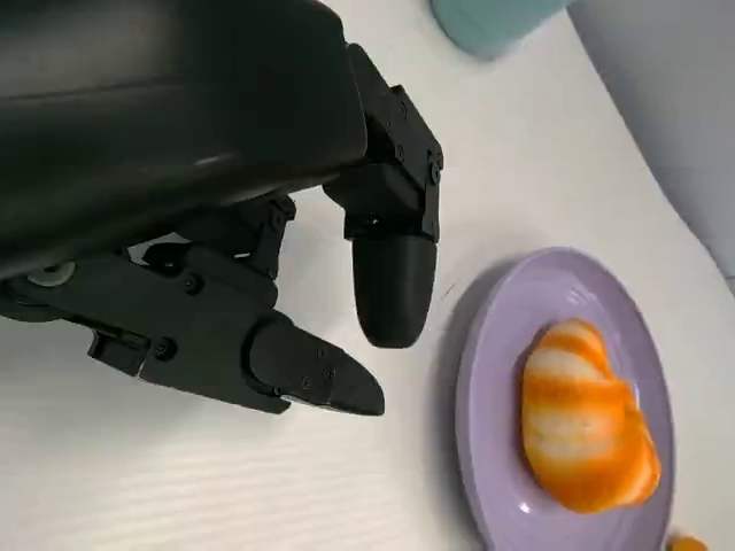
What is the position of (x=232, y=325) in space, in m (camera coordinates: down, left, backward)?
(0.010, 0.028, -0.090)

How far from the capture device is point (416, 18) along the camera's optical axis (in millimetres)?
272

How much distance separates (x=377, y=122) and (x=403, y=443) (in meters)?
0.153

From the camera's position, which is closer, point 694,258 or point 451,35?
point 451,35

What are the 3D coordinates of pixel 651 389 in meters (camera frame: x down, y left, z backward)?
(0.077, -0.189, -0.305)

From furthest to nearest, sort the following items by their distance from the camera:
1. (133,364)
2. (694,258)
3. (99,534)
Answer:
(694,258)
(99,534)
(133,364)

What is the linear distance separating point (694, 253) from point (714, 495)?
0.725 ft

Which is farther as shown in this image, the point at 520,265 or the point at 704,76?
the point at 704,76

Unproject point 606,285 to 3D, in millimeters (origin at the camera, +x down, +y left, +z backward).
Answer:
(5, -153, -296)

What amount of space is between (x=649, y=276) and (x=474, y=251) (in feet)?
0.690

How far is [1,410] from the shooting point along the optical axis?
0.134 m

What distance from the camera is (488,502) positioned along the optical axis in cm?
22.1

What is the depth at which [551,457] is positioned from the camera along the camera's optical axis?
0.735ft

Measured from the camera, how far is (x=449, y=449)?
0.740ft

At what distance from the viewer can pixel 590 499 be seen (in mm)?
217

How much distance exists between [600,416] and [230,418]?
0.570ft

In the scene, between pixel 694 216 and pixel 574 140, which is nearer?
pixel 574 140

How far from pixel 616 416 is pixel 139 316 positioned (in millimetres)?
227

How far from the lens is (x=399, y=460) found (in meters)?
0.208

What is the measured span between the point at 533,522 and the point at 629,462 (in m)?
0.062

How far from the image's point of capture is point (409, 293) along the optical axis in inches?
5.22

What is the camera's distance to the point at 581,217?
1.102ft

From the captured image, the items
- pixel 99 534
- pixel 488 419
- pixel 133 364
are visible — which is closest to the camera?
pixel 133 364
